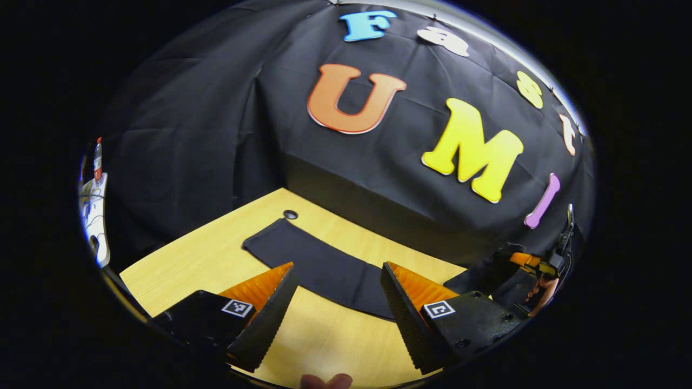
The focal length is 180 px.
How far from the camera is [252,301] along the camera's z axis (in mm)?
77

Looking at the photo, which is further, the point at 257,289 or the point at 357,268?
the point at 357,268

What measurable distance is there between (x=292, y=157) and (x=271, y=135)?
145mm

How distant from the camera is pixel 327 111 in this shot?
0.531 m

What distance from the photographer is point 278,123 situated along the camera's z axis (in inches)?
22.86

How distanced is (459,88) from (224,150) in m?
0.958

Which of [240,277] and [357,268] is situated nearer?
[240,277]

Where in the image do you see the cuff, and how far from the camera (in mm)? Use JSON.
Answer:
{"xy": [270, 237], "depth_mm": 426}

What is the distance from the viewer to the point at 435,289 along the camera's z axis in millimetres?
91

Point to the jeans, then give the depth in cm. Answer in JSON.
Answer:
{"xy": [319, 267], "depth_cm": 40.2}

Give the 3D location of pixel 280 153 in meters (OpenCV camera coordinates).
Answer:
(-0.253, -0.199, 0.627)

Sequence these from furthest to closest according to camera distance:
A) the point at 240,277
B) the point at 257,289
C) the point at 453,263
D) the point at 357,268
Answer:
1. the point at 453,263
2. the point at 357,268
3. the point at 240,277
4. the point at 257,289

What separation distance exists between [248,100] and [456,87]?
814 millimetres

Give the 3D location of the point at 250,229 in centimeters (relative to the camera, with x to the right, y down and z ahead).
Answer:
(-26.7, 10.2, 43.3)

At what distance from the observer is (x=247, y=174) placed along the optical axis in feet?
2.293

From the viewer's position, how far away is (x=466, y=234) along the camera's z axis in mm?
541

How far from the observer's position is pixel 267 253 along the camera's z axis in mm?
376

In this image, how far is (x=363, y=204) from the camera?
2.049ft

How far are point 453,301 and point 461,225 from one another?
605 millimetres
